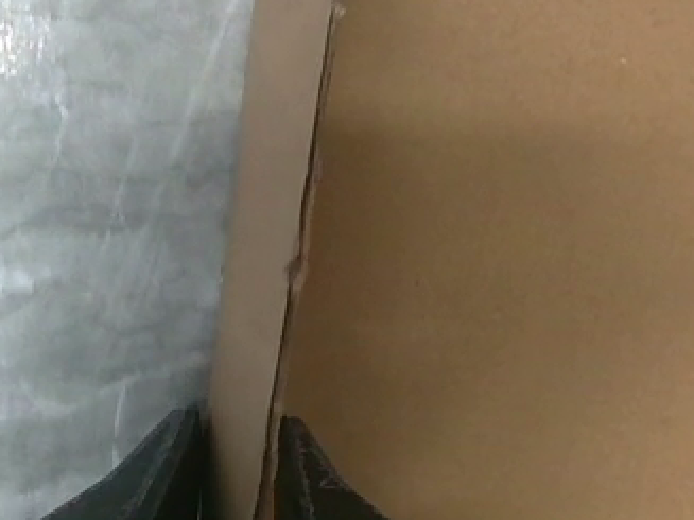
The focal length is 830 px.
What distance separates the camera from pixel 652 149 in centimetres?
17.9

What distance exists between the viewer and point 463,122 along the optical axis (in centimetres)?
16.4

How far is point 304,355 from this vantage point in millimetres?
161

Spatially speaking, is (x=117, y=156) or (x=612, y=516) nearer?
(x=117, y=156)

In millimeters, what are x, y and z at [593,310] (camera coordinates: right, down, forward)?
(52, 11, 180)

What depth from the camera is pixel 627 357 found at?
7.29 inches

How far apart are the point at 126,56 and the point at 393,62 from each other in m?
0.05

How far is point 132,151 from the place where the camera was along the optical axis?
0.463 ft

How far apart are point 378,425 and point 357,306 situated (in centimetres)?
2.5

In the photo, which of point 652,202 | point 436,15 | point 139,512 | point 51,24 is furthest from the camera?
point 652,202

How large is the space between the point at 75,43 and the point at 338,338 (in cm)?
7.2

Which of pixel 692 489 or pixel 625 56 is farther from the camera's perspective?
pixel 692 489

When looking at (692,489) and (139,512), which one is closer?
(139,512)

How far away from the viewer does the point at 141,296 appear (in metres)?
0.14

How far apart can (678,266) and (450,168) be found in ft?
0.19

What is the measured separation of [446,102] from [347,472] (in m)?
0.07

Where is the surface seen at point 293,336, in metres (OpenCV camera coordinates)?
(-0.010, 0.015, 0.160)

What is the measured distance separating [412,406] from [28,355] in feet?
0.25

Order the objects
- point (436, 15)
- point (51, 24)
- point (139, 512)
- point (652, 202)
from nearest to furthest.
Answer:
point (139, 512)
point (51, 24)
point (436, 15)
point (652, 202)

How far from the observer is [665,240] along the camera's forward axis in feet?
0.60

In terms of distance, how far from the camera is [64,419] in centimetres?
14.3

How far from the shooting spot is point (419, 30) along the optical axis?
159 millimetres

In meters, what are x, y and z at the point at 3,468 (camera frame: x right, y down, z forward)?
(-0.061, 0.037, 0.141)
